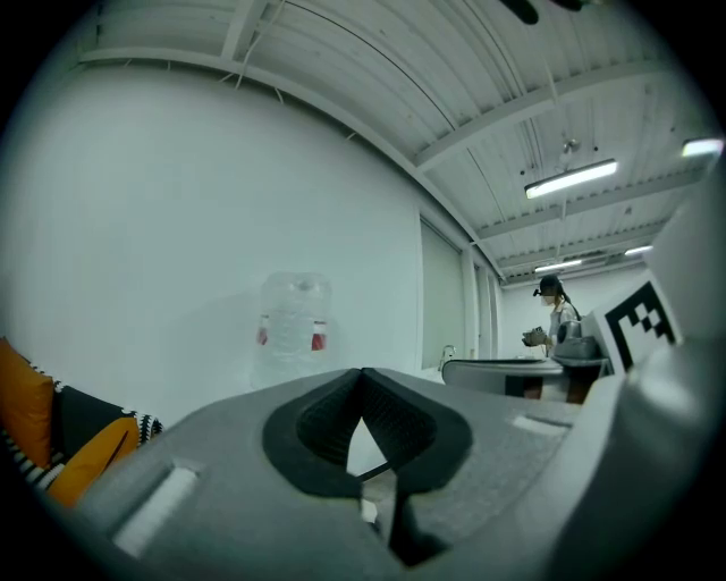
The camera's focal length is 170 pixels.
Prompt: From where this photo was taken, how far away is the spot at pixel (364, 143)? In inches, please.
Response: approximately 54.1in

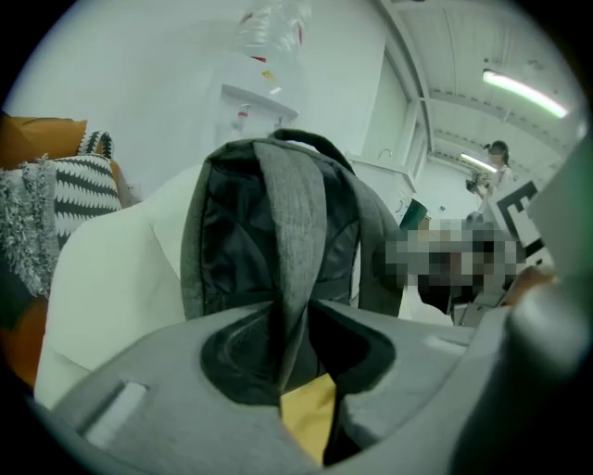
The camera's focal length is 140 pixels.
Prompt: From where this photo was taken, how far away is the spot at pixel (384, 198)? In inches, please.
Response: approximately 35.3in

